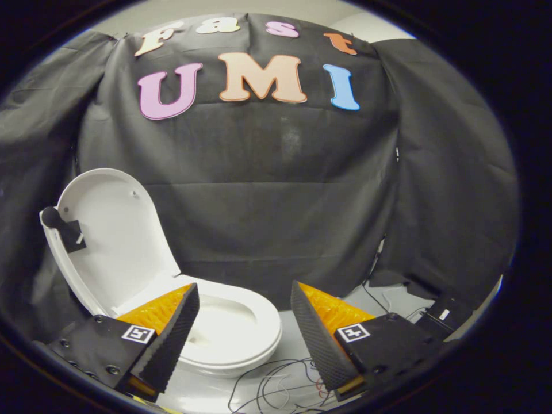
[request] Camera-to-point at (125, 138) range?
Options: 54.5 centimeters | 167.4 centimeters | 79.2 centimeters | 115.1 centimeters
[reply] 54.5 centimeters
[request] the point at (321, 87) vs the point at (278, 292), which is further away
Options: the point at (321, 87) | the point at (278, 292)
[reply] the point at (278, 292)
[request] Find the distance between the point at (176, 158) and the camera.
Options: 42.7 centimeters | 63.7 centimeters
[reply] 63.7 centimeters
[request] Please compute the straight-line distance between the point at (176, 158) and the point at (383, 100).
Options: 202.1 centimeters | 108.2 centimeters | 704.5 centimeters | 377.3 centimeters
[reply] 108.2 centimeters
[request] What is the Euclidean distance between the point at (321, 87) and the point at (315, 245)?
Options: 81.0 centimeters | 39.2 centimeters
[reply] 81.0 centimeters
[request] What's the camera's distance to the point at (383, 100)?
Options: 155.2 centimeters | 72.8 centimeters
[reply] 72.8 centimeters
